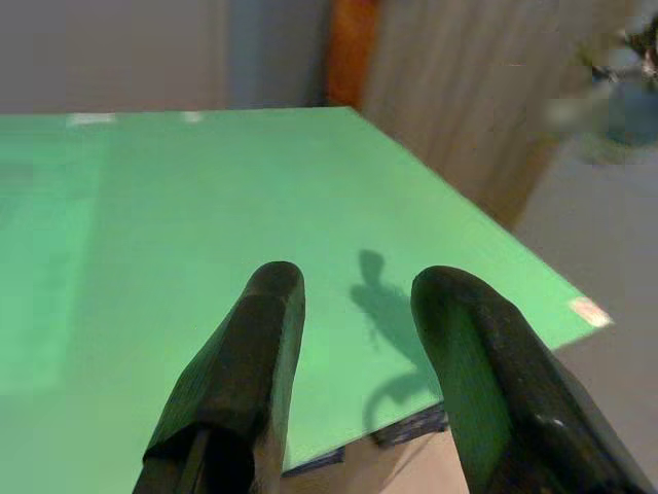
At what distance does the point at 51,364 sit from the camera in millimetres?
218

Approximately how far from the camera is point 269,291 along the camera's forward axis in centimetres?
7.7

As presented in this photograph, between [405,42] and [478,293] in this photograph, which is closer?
[478,293]

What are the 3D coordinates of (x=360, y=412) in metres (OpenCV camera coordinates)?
(0.015, 0.091, 0.229)

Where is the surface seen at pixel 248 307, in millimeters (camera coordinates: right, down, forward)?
(-14, 10, 72)

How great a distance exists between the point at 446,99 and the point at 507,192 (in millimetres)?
222

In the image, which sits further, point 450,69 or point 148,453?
point 450,69

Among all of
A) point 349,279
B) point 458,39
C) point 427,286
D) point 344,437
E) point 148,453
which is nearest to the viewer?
point 148,453

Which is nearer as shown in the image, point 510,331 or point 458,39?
point 510,331

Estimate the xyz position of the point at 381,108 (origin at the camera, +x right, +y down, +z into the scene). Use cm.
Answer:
(11.0, -30.8, 93.8)

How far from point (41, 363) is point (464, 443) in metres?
0.227

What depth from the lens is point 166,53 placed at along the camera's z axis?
0.842 meters

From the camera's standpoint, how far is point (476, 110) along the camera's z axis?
80.7cm

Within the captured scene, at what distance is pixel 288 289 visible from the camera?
7.9cm

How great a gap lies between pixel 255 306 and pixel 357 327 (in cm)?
20.7

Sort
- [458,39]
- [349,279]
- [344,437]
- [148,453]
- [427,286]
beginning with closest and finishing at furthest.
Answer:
[148,453] < [427,286] < [344,437] < [349,279] < [458,39]

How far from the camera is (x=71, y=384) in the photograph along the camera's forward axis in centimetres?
21.3

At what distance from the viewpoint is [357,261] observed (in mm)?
333

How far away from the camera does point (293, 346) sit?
0.262ft

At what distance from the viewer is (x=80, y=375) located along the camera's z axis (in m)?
0.217

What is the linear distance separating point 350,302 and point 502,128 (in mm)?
642

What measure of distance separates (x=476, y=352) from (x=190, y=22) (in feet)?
3.117
